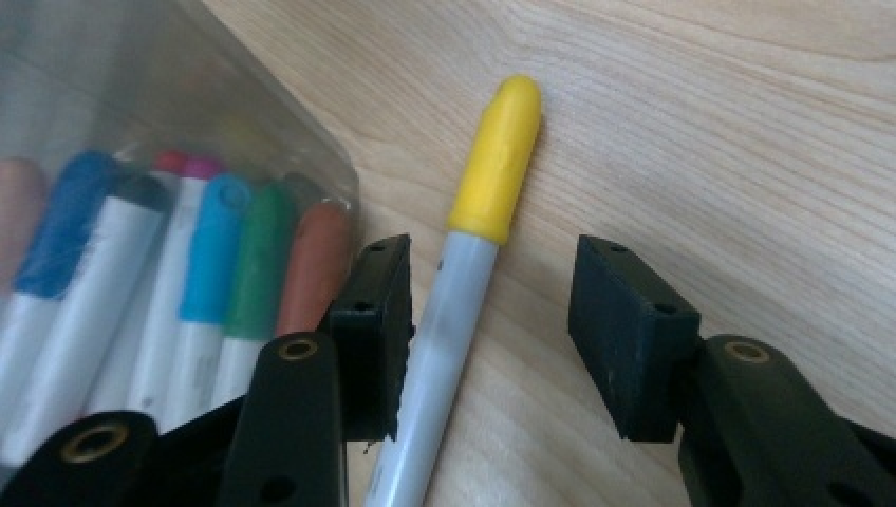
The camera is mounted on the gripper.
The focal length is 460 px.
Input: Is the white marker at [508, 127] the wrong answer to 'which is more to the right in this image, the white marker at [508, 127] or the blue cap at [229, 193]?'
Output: no
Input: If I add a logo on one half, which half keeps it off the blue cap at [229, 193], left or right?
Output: right
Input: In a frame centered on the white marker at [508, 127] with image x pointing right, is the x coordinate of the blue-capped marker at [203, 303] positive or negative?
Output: negative
